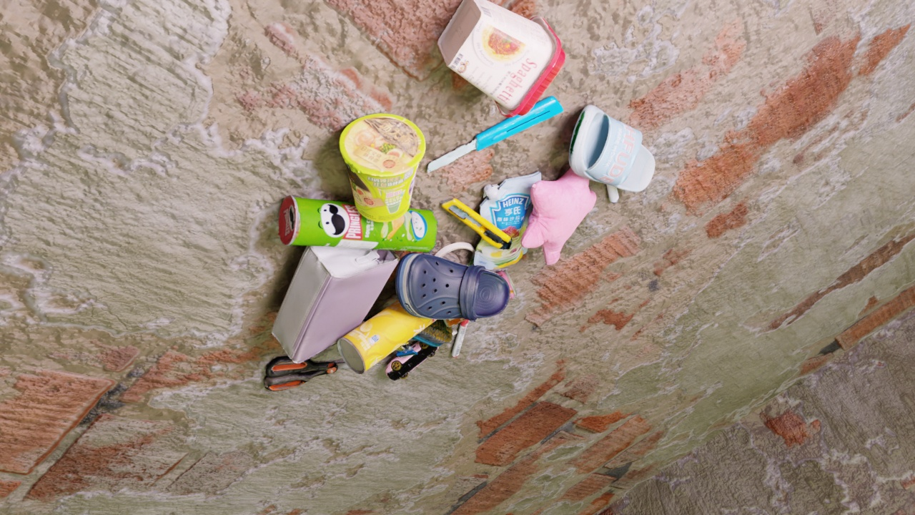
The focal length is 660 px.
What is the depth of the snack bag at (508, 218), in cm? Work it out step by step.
Edge pixels: (512, 177), (494, 270)
Real size across the line of sight ≈ 16.2 cm
Size in pixels = √((512 - 494)² + (270 - 177)²) = 95 px
Distance from the camera = focal length · real size / size in pixels = 660 · 16.2 / 95 = 112.5 cm
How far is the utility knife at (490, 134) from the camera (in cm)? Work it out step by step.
Edge pixels: (427, 165), (560, 103)
Real size across the line of sight ≈ 22.0 cm
Size in pixels = √((560 - 427)² + (165 - 103)²) = 147 px
Distance from the camera = focal length · real size / size in pixels = 660 · 22.0 / 147 = 98.8 cm
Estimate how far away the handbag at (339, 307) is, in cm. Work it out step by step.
Edge pixels: (358, 249), (294, 361)
Real size across the line of sight ≈ 20.7 cm
Size in pixels = √((358 - 294)² + (361 - 249)²) = 129 px
Distance from the camera = focal length · real size / size in pixels = 660 · 20.7 / 129 = 105.9 cm
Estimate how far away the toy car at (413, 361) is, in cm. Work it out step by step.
Edge pixels: (390, 379), (433, 346)
Real size across the line of sight ≈ 11.1 cm
Size in pixels = √((433 - 390)² + (379 - 346)²) = 54 px
Distance from the camera = focal length · real size / size in pixels = 660 · 11.1 / 54 = 135.7 cm
